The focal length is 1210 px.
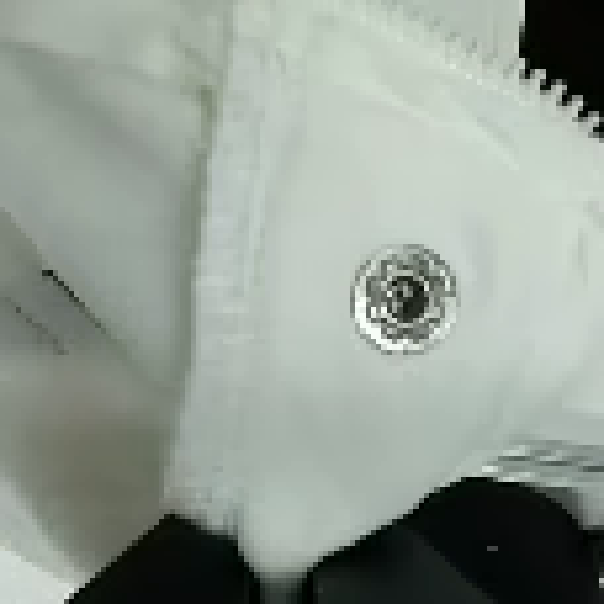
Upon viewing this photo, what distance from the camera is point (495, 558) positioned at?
41.5cm

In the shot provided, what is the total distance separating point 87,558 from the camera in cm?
13.3

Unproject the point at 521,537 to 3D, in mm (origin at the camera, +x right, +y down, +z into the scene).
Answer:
(77, 83, 424)

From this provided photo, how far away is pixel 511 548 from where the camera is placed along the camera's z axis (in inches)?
16.47

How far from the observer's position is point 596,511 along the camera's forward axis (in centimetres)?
44.6

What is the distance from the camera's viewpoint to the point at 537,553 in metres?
0.42

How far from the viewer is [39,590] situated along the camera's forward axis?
0.47 meters

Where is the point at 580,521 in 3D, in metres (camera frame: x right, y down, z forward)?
(0.103, 0.082, 0.449)

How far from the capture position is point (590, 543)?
45.0 centimetres

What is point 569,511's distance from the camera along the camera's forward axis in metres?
0.45

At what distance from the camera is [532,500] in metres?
0.44
